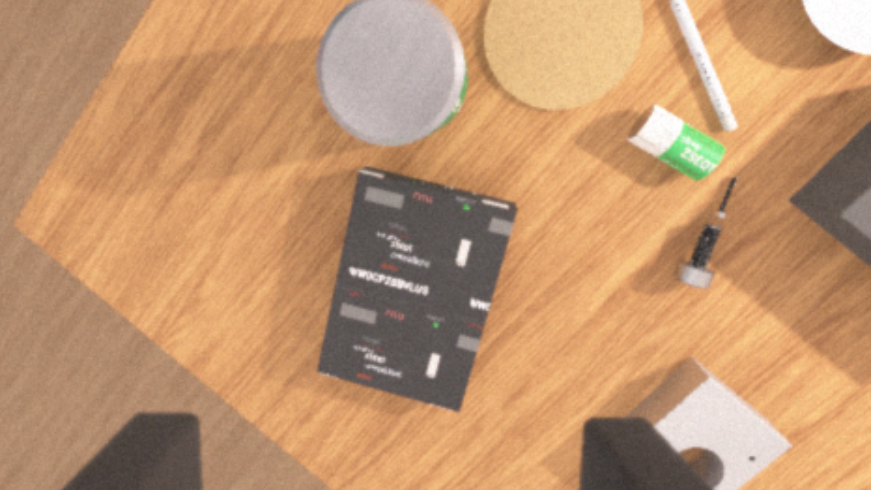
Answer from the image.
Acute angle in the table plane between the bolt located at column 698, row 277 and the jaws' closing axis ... 76°
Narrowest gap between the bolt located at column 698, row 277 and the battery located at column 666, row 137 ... 1.1 inches
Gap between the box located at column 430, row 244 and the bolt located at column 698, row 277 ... 4.4 inches
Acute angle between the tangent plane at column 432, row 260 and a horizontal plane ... 0°
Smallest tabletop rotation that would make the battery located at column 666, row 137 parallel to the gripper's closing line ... 30°
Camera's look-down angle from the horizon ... 76°
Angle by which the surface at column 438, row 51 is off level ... 0°
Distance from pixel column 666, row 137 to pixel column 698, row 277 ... 3.7 inches
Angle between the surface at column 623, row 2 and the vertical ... 90°
